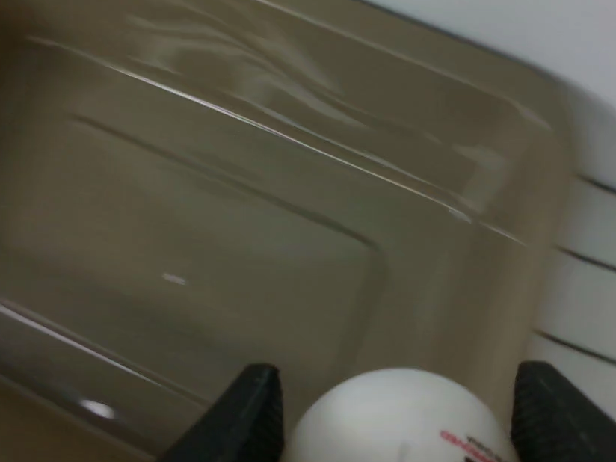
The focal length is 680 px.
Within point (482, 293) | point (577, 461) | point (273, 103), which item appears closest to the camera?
point (577, 461)

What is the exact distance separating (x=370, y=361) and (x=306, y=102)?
0.417 feet

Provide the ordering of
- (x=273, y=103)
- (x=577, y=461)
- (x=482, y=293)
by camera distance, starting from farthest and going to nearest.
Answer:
(x=273, y=103) → (x=482, y=293) → (x=577, y=461)

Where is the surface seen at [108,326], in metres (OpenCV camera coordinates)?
(-0.095, 0.046, 0.335)

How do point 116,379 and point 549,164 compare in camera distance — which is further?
point 116,379

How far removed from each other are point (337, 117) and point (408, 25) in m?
0.09

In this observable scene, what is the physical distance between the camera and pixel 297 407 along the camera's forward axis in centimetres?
31.5

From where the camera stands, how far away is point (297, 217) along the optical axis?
334 mm

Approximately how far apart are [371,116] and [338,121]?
24mm

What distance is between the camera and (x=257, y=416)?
9.8 cm

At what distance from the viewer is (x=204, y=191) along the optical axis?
34.3 centimetres

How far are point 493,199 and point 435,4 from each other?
0.11 meters

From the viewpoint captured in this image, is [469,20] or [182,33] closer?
[469,20]

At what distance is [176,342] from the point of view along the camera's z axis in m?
0.33

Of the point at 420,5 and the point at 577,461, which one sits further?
the point at 420,5

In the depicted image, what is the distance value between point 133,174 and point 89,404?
0.11 m

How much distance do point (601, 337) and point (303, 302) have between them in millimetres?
139

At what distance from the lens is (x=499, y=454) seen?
0.339 feet

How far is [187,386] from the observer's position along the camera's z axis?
324 mm

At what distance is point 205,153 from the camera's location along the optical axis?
0.35m

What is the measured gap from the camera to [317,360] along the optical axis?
0.32 meters

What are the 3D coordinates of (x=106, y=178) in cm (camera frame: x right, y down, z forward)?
(-10.0, -2.6, 35.2)

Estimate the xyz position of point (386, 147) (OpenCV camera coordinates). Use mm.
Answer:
(38, -40, 327)
